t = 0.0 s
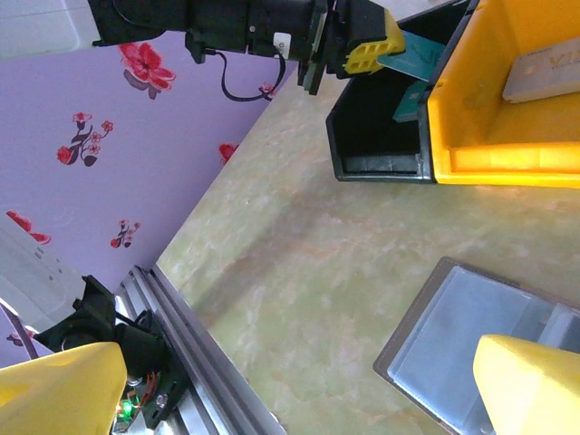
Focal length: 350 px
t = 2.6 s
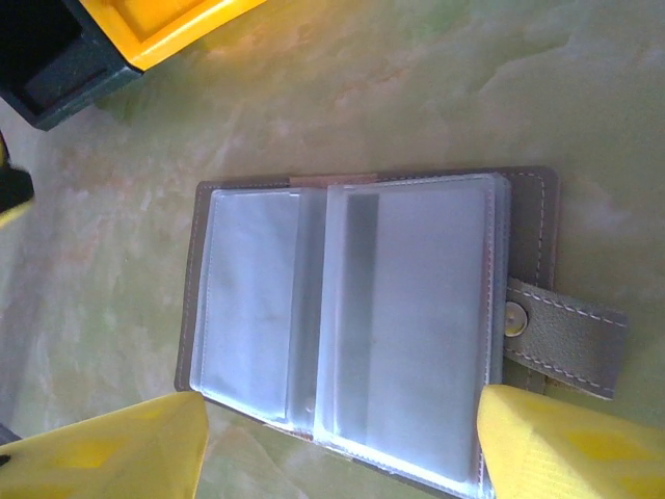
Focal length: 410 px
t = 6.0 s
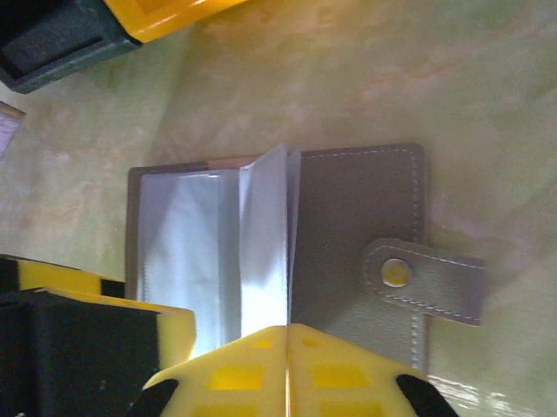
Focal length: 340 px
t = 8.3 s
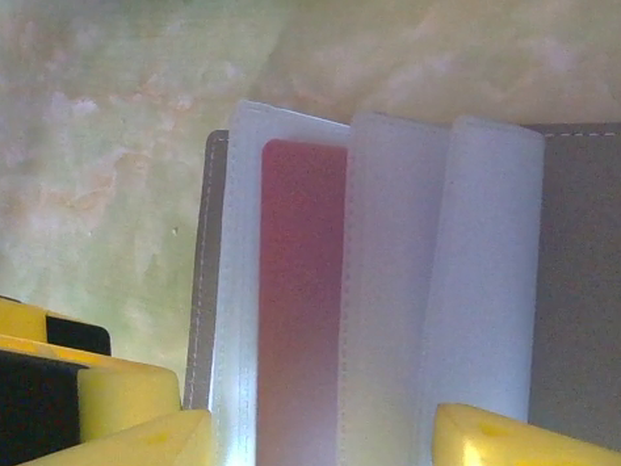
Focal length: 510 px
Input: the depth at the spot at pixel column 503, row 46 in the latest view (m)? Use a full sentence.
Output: The distance from the camera to the spot at pixel column 503, row 46 in the latest view is 0.128 m.
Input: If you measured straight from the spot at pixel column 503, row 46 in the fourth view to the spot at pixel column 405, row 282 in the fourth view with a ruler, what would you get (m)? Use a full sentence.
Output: Between the spot at pixel column 503, row 46 in the fourth view and the spot at pixel column 405, row 282 in the fourth view, the distance is 0.070 m.
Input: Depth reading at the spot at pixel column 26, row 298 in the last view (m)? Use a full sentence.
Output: The range from the camera to the spot at pixel column 26, row 298 in the last view is 0.247 m.
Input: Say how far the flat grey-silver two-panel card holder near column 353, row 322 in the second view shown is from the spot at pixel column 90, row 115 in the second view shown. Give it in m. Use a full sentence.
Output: Measured in 3D, the distance from the flat grey-silver two-panel card holder near column 353, row 322 in the second view shown to the spot at pixel column 90, row 115 in the second view shown is 0.263 m.
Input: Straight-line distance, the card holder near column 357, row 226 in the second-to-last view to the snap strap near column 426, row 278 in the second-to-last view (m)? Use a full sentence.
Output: The distance separating the card holder near column 357, row 226 in the second-to-last view and the snap strap near column 426, row 278 in the second-to-last view is roughly 0.032 m.
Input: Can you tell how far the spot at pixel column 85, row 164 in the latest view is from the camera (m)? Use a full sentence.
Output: The z-distance from the camera to the spot at pixel column 85, row 164 in the latest view is 0.223 m.
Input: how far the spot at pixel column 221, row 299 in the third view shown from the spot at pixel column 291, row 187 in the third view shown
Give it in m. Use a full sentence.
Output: The actual distance between the spot at pixel column 221, row 299 in the third view shown and the spot at pixel column 291, row 187 in the third view shown is close to 0.062 m.
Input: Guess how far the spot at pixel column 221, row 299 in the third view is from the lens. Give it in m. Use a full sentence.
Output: The spot at pixel column 221, row 299 in the third view is at a depth of 0.157 m.
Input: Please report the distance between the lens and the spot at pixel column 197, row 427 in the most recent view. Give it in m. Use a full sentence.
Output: Looking through the camera, the spot at pixel column 197, row 427 in the most recent view is about 0.083 m away.
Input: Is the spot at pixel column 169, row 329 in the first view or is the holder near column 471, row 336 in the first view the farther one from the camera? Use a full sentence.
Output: Out of the spot at pixel column 169, row 329 in the first view and the holder near column 471, row 336 in the first view, the one further from the camera is the spot at pixel column 169, row 329 in the first view.
